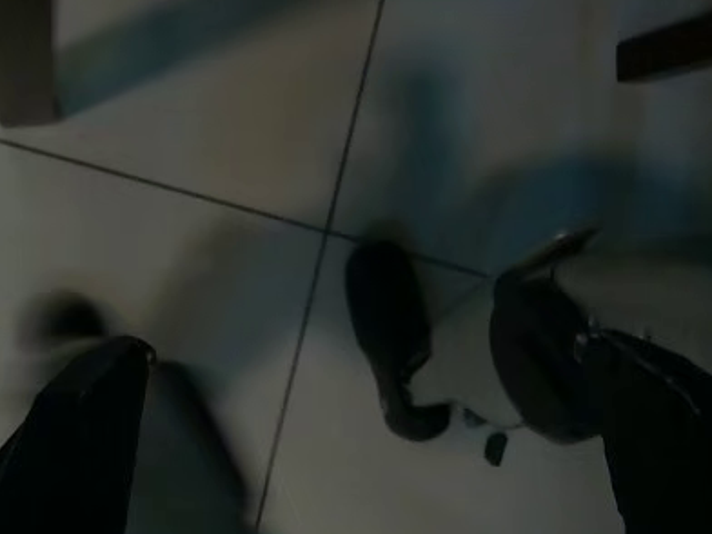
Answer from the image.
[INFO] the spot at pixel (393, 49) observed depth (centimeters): 67.8
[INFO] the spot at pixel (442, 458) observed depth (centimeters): 73.3
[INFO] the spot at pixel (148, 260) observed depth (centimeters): 62.3
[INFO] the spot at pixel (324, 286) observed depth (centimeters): 67.8
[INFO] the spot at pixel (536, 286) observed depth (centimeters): 37.5
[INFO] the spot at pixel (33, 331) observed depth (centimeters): 58.8
